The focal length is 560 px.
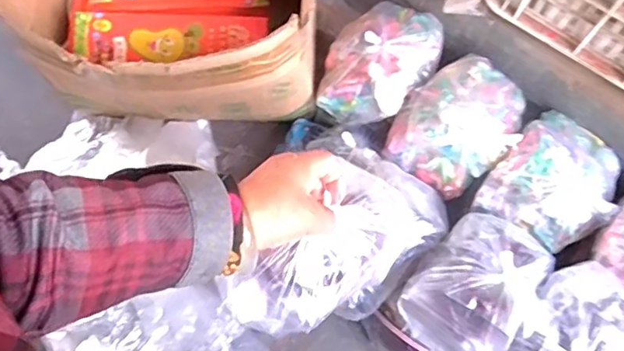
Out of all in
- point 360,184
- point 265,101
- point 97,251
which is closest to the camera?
point 97,251

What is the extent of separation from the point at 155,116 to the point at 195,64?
0.214 metres

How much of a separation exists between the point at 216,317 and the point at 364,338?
199 mm

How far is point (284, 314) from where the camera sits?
0.489 metres

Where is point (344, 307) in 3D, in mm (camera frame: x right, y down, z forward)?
(38, 154, 663)

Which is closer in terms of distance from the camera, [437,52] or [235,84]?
[235,84]

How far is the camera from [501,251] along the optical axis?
23.79 inches

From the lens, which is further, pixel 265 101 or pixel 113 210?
pixel 265 101

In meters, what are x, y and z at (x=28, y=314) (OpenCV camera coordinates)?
(-0.164, 0.080, 0.329)

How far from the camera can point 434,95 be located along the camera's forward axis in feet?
2.310

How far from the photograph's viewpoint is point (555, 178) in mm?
663

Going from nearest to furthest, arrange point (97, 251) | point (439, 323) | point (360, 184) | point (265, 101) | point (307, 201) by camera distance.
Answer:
point (97, 251) → point (307, 201) → point (360, 184) → point (439, 323) → point (265, 101)

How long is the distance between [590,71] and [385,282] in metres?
0.353

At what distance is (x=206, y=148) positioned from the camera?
810mm

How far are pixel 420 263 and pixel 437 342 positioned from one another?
0.090 metres

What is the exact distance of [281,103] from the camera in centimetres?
75.1

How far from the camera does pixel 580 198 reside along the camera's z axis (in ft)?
2.205

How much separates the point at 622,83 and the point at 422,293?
0.342 metres

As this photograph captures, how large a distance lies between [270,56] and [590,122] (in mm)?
425

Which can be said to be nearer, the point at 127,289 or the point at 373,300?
the point at 127,289

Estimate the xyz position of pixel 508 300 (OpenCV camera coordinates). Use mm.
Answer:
(201, 128, 580)

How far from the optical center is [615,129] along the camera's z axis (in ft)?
2.304

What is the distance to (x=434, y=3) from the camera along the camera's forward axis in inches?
30.17
